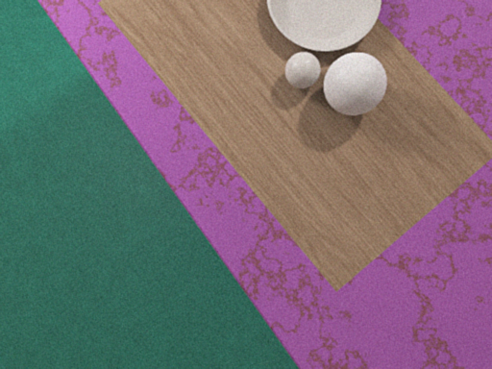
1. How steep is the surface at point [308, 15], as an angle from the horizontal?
~0 deg
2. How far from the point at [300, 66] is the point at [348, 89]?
~6.1 cm
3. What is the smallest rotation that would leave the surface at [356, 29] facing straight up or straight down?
~35 deg
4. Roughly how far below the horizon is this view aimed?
~83 deg
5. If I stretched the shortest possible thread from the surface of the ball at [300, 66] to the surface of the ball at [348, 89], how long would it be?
~0.8 cm
